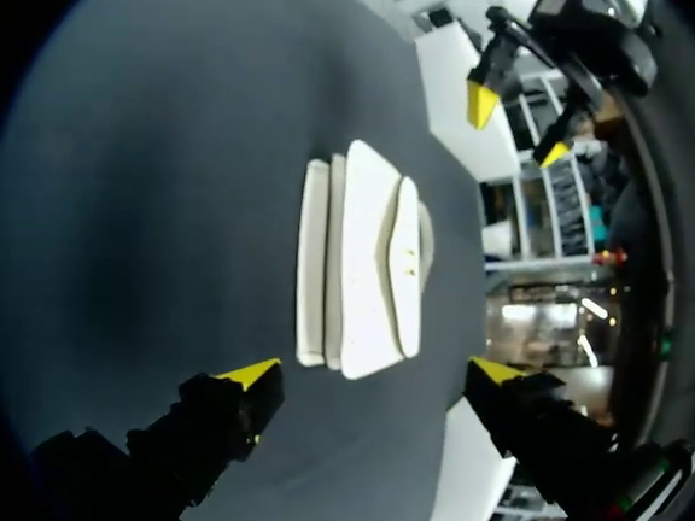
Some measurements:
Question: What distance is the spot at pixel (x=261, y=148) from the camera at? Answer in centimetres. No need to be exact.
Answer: about 21 centimetres

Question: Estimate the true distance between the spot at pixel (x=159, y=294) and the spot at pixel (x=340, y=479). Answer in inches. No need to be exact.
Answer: about 11 inches

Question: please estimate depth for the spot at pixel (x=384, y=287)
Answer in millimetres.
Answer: about 225 millimetres

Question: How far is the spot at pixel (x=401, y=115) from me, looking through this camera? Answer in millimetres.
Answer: about 397 millimetres

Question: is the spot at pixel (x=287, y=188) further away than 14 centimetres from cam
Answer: yes

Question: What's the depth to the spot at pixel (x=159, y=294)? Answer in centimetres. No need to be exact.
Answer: about 14 centimetres

